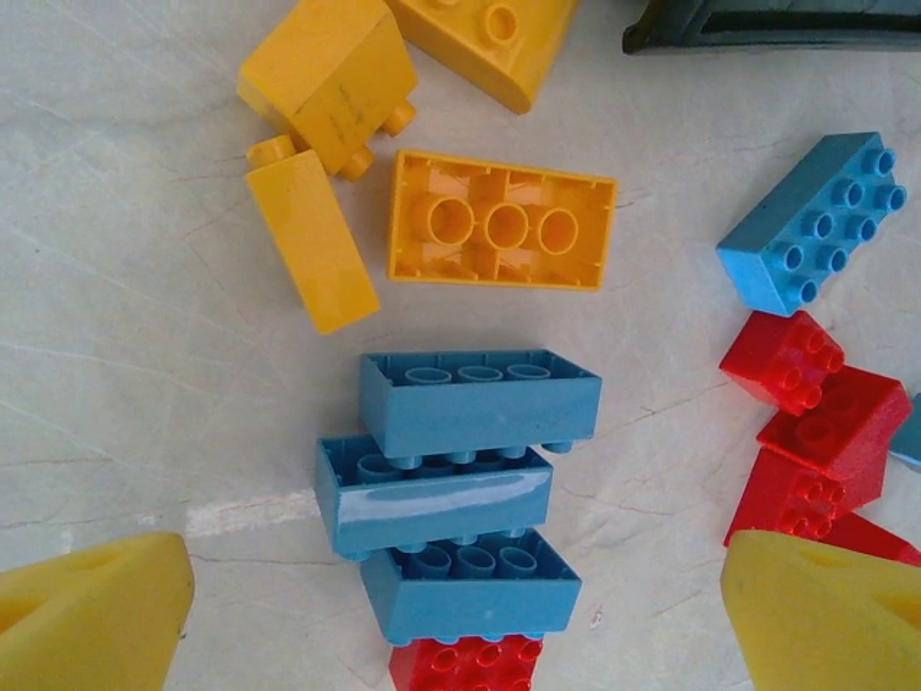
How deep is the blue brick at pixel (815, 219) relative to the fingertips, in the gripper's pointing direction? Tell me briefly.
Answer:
Looks like 12.0 cm.
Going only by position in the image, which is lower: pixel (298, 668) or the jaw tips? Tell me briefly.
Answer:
In the image, pixel (298, 668) appears lower than the jaw tips.
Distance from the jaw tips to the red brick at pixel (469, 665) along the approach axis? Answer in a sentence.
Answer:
That'd be 5.3 cm.
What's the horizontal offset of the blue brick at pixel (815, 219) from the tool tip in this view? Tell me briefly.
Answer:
Should be 12.2 cm to the right.
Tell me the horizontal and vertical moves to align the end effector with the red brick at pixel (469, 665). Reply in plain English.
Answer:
0.5 cm to the right and 10.4 cm down, then it's aligned.
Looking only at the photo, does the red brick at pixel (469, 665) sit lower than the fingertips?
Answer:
Yes.
